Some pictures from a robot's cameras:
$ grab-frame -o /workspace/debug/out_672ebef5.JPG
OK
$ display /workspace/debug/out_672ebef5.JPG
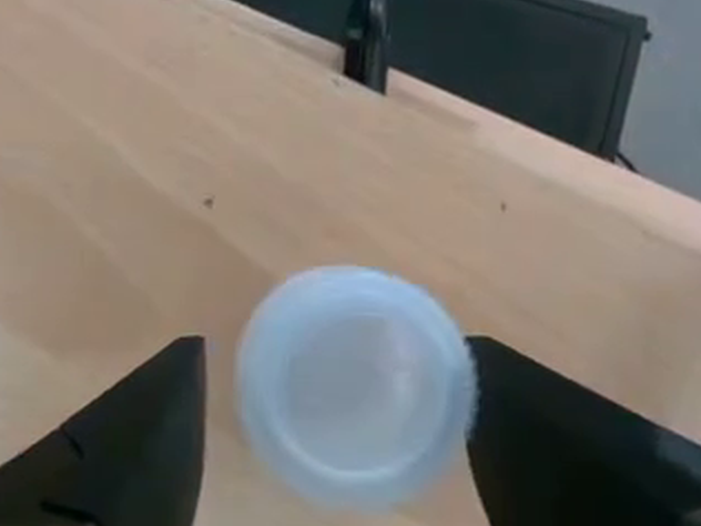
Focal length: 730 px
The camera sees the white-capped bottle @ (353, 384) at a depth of 95 millimetres.
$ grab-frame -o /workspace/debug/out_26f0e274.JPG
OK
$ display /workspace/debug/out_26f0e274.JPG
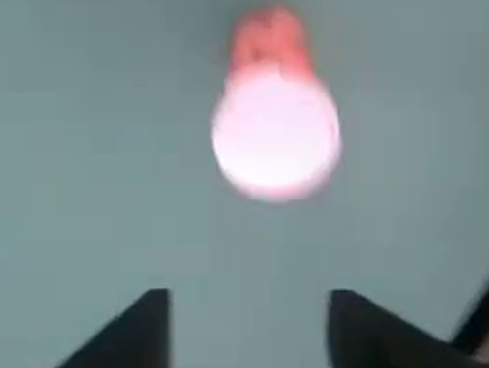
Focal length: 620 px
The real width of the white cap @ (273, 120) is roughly 25 millimetres.
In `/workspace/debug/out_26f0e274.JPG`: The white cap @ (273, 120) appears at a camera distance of 123 millimetres.
